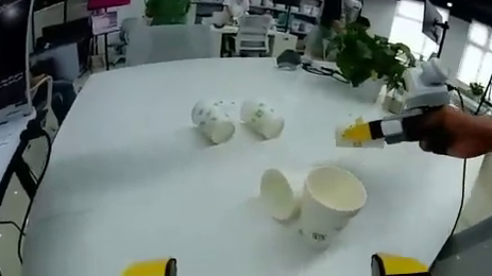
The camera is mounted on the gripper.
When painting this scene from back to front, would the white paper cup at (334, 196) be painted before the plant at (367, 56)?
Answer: No.
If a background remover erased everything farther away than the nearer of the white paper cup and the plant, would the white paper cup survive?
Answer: Yes.
